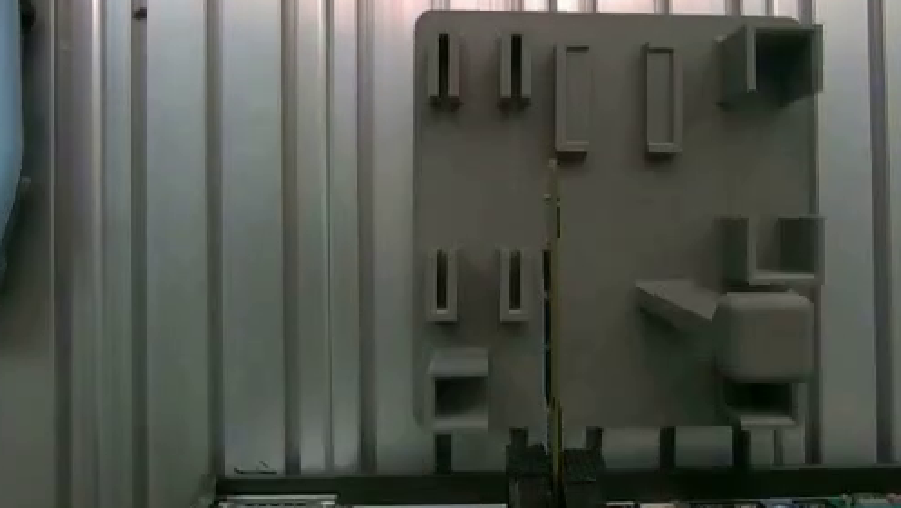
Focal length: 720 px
<question>Gust hitting the box-shaped bracket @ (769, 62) on its outward-facing side: would it move right or left in the photo?
Options: left | right</question>
<answer>left</answer>
<question>If the gripper is at the image centre, which way, left or right, must it move in the image to reach the box-shaped bracket?
Options: left | right</question>
<answer>right</answer>
